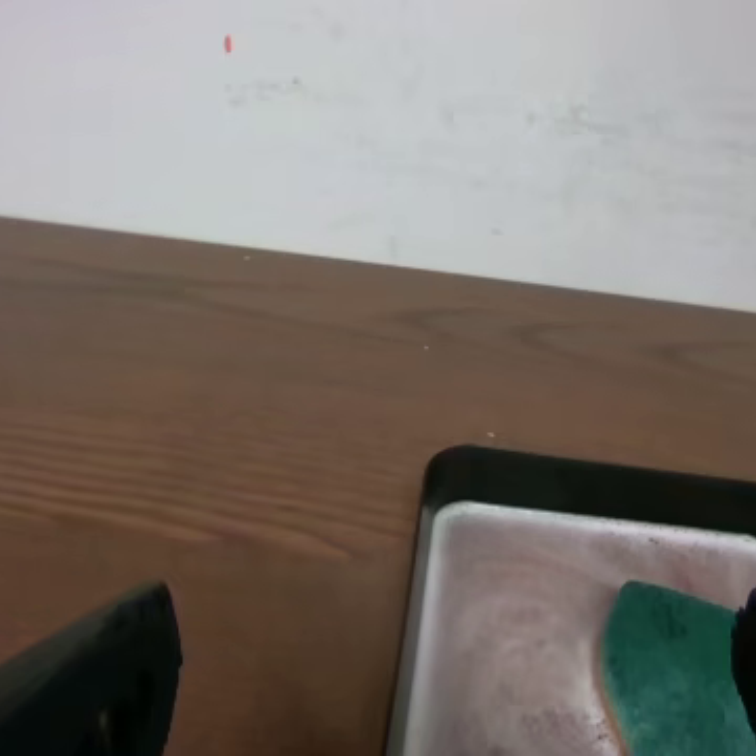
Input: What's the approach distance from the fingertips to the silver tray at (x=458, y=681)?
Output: 108 mm
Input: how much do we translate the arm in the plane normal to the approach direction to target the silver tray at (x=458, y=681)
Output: Right 0 mm, down 141 mm
